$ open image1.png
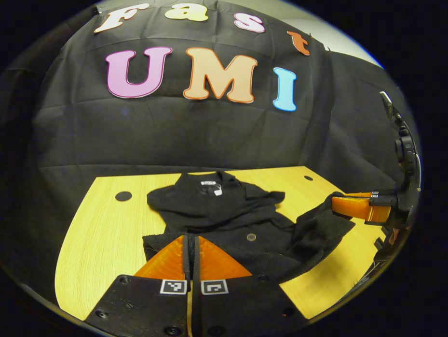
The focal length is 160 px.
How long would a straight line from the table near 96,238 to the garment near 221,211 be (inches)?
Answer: 11.4 in
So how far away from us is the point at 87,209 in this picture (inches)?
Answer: 10.4 in
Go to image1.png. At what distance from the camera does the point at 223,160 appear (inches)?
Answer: 30.8 in
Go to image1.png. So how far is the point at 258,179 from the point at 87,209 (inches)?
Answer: 24.5 in
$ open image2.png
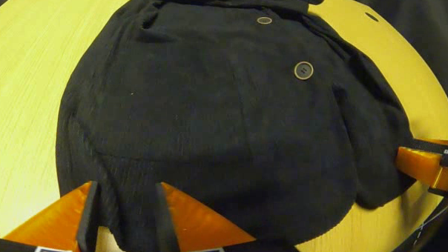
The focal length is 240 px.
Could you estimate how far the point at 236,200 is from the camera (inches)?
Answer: 6.1 in
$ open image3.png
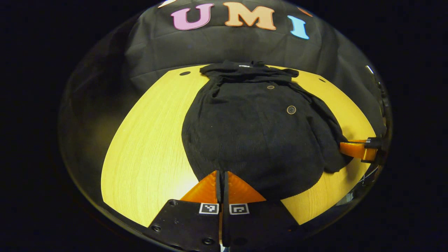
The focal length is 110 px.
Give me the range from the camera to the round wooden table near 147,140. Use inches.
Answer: 7.3 in
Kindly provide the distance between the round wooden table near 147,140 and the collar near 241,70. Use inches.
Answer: 13.1 in
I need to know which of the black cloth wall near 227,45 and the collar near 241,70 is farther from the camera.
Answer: the black cloth wall
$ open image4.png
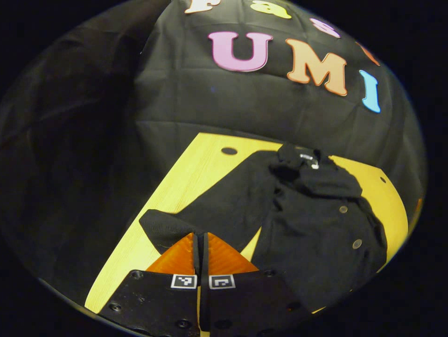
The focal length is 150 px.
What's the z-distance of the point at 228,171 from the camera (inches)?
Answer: 14.1 in
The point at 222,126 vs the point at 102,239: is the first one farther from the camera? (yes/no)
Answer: yes
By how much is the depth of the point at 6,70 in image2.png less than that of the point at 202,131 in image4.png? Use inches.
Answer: 23.8 in
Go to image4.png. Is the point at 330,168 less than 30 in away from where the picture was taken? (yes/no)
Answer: yes
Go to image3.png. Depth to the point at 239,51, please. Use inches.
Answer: 22.9 in
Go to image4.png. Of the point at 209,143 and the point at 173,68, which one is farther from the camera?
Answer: the point at 173,68
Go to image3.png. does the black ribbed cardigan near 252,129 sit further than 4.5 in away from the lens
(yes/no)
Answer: yes
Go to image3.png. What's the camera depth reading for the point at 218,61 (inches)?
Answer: 25.5 in
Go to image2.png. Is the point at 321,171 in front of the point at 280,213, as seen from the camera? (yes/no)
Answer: no
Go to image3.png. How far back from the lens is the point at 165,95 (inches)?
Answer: 11.7 in
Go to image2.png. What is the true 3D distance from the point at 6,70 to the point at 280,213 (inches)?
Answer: 11.4 in
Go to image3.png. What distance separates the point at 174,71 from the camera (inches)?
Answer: 18.8 in
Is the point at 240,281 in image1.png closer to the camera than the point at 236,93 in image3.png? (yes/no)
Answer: yes
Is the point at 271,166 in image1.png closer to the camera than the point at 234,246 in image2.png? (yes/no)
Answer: no
